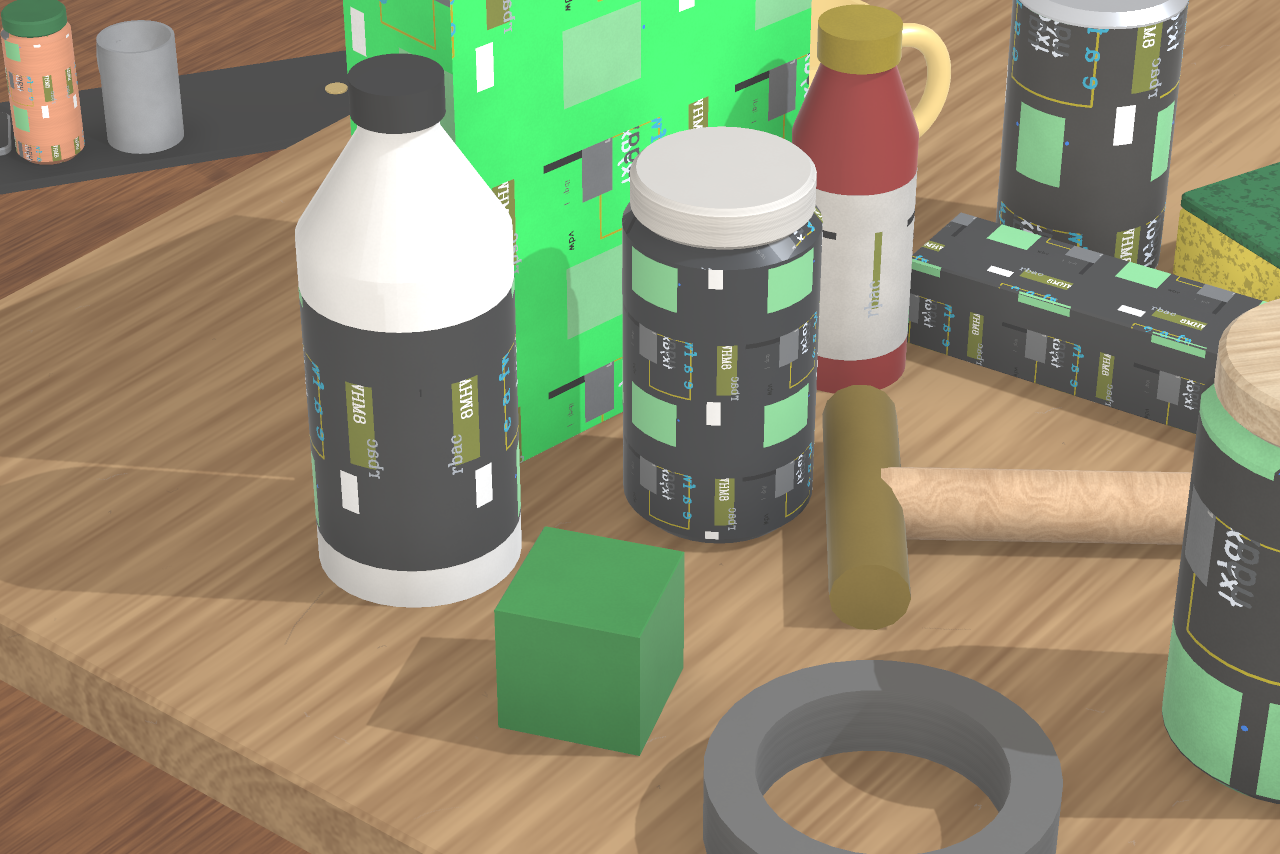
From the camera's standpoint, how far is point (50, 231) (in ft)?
9.845

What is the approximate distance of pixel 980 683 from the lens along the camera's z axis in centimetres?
88.4

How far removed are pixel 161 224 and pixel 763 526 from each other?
0.332 meters

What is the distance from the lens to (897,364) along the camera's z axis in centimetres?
107.2

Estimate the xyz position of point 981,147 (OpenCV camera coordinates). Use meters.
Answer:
(0.147, -0.121, 1.235)

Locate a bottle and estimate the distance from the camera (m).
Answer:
[861, 195], 1.022 m

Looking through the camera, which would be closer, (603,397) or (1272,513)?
(1272,513)

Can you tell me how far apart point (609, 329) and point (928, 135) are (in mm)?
268

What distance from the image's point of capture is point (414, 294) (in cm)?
89.1

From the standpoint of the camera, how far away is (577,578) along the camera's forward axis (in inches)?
35.07

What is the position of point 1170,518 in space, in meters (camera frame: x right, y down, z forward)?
(0.180, 0.031, 0.970)

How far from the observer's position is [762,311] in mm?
933

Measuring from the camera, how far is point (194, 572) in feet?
3.194

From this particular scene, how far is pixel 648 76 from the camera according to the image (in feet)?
3.253

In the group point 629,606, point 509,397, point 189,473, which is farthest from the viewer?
point 189,473

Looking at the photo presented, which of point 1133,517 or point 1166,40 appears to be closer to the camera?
point 1133,517

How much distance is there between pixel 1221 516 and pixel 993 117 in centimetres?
45.8

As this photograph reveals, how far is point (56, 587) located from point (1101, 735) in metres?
0.351
